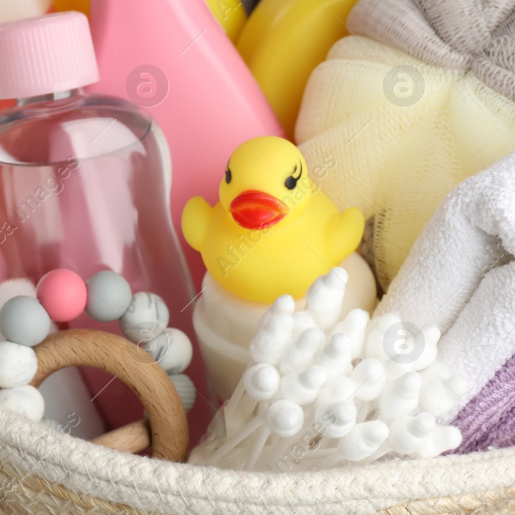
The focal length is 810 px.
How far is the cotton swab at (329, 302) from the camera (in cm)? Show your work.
Opposite edges: (338, 266), (325, 330)
Actual span ~ 2.3 cm
Span in pixels = sqrt((338 - 325)**2 + (330 - 266)**2) = 65 px
Distance from the camera = focal length * actual span / span in pixels = 810 * 2.3 / 65 = 28.7 cm
